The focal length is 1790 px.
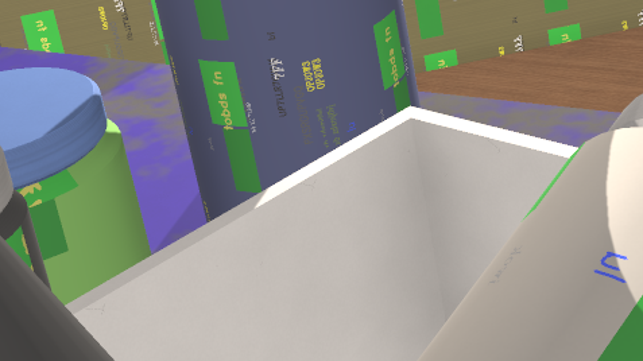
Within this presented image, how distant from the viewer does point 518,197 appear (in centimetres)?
53.0

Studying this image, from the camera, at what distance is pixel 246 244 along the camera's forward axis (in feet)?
1.688

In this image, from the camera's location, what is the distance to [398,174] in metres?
0.552

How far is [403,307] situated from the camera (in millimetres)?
567

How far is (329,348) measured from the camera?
547 mm

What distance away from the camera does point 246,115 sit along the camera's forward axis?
62.8cm

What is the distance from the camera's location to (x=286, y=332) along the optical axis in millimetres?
533

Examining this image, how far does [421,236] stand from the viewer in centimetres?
56.6

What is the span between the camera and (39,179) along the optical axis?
60.3 centimetres
